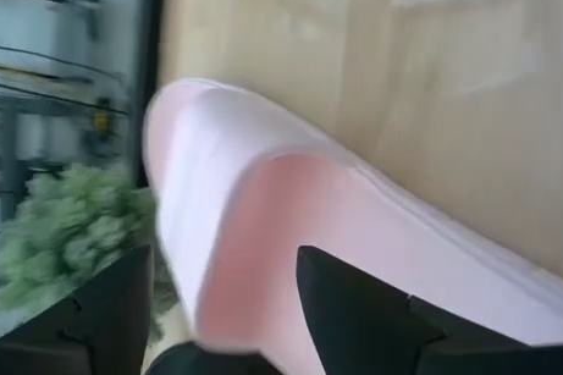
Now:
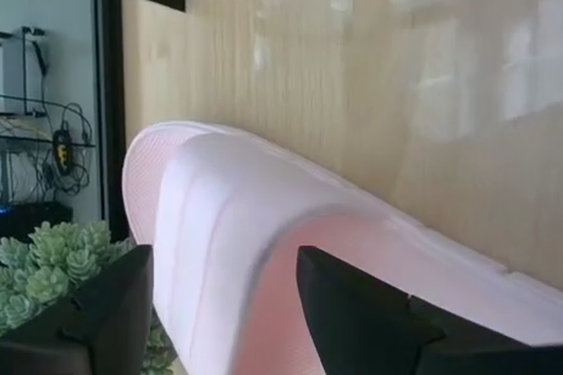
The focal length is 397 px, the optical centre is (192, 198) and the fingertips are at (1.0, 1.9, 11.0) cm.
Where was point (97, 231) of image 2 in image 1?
[120, 175]
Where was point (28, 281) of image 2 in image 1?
[55, 210]
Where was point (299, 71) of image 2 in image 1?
[311, 43]
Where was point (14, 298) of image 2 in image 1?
[41, 222]
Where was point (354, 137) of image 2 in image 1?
[346, 103]
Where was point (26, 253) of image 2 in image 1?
[56, 189]
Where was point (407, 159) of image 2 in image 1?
[387, 124]
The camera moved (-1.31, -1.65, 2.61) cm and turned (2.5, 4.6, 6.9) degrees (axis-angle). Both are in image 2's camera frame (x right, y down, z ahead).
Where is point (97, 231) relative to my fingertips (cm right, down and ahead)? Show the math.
Same point in image 1: (120, 175)
Lens distortion: small
Without the rotation = (120, 175) rotated by (-2.5, -4.6, -6.9) degrees = (85, 203)
Disparity in y = 203 - 231 = -28 px
Pixels from centre = 203 - 198 = 5 px
Depth = (focal length * move down - pixels from centre * move ahead) / disparity = (397 * (-1.65) - 5 * 2.61) / (-28) = (-655.05 - 13.05) / (-28) = -668.1 / (-28) = 23.9 cm
Right of the camera = (x - centre x) * depth / focal length = (97 - 192) * 23.9 / 397 = -5.7 cm
Down from the camera = (y - centre y) * depth / focal length = (231 - 198) * 23.9 / 397 = 2.0 cm
Offset = (right, down, depth) - fingertips = (-5.7, 2.0, 23.9) - (1.0, 1.9, 11.0) = (-6.7, 0.1, 12.9) cm
If I closed now, would that point be between the fingertips? no
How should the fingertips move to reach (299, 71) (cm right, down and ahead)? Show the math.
Same point in image 1: (311, 43)
Lens distortion: small
Without the rotation = (311, 43) rotated by (-2.5, -4.6, -6.9) degrees = (258, 54)
Disparity in x = 258 - 299 = -41 px
Pixels from centre = 258 - 192 = 66 px
Depth = (focal length * move right - pixels from centre * move ahead) / disparity = (397 * (-1.31) - 66 * 2.61) / (-41) = (-520.07 - 172.26) / (-41) = -692.33 / (-41) = 16.9 cm
Right of the camera = (x - centre x) * depth / focal length = (299 - 192) * 16.9 / 397 = 4.6 cm
Down from the camera = (y - centre y) * depth / focal length = (71 - 198) * 16.9 / 397 = -5.4 cm
Offset = (right, down, depth) - fingertips = (4.6, -5.4, 16.9) - (1.0, 1.9, 11.0) = (3.6, -7.3, 5.9) cm
If I closed now, would that point be between the fingertips? no
